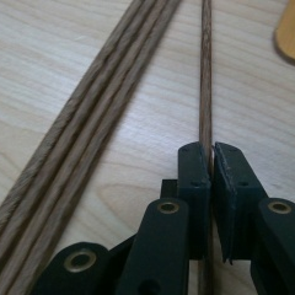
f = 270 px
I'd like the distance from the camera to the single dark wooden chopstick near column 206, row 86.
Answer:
About 12cm from the camera.
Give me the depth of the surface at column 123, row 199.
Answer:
About 11cm from the camera.
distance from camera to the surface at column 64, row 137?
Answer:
12cm.
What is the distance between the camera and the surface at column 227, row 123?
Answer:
Close to 12cm.
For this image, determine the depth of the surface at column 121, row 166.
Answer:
Approximately 12cm.
